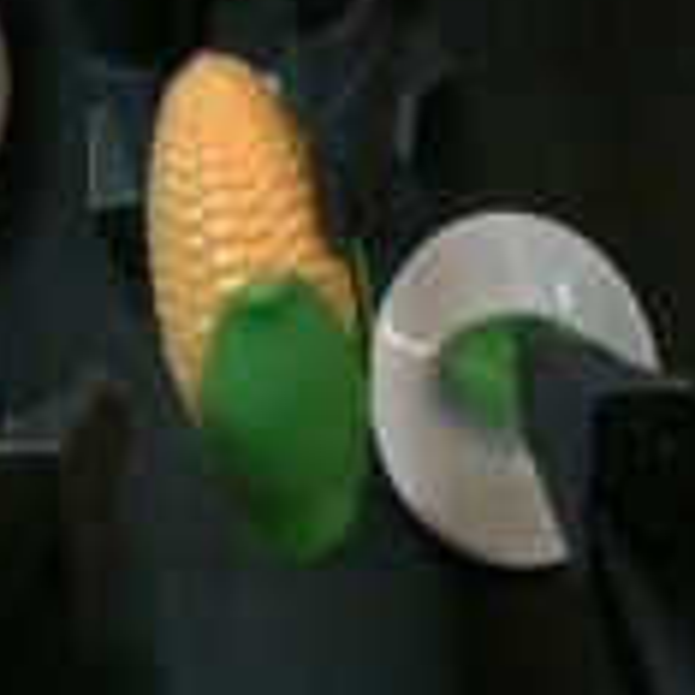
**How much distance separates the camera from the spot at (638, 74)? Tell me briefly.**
Around 0.377 metres.

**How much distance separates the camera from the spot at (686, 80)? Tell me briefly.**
Around 0.375 metres.

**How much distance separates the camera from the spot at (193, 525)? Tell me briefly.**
Around 0.330 metres.

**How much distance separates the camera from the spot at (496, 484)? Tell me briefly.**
Around 0.324 metres.

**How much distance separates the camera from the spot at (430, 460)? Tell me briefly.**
Around 0.326 metres.

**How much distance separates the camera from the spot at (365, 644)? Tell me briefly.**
Around 0.315 metres.

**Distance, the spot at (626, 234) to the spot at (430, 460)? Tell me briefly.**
~0.102 metres

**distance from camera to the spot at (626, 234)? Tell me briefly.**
Close to 0.356 metres.

